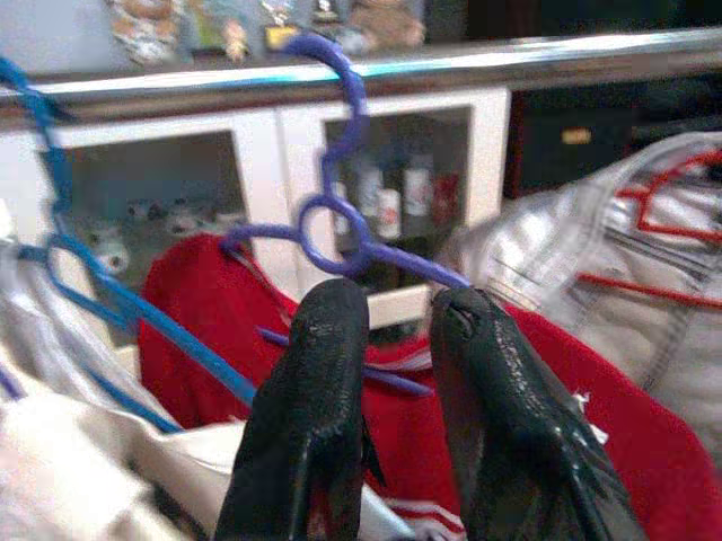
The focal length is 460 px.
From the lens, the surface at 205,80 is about 183 millimeters away.
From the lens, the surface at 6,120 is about 176 millimeters away.
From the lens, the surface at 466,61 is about 202 millimeters away.
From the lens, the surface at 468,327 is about 79 millimeters away.
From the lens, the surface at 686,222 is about 312 millimeters away.
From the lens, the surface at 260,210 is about 688 millimeters away.
